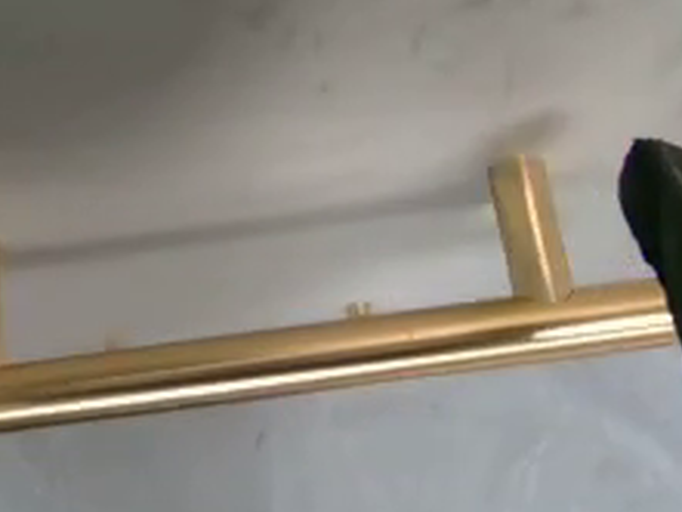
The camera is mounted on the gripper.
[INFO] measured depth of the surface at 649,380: 62.5 centimetres
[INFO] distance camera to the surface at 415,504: 59.7 centimetres
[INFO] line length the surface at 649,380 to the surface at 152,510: 29.7 centimetres
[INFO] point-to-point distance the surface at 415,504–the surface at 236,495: 10.2 centimetres
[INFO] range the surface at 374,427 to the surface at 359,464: 2.3 centimetres
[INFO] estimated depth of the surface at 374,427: 60.7 centimetres
